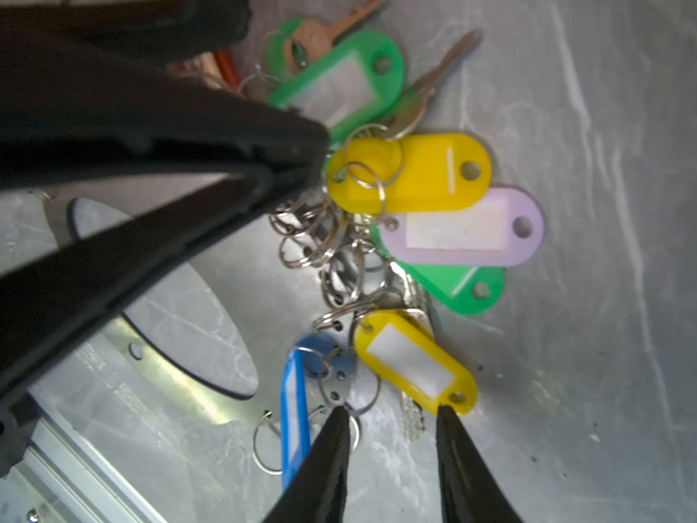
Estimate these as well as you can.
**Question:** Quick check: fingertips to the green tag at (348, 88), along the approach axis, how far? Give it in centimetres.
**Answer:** 4.1 centimetres from the fingertips.

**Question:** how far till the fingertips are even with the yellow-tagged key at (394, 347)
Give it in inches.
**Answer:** Roughly 0.7 inches.

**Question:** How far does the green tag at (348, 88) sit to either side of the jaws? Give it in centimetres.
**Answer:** My estimate is 1.2 centimetres left.

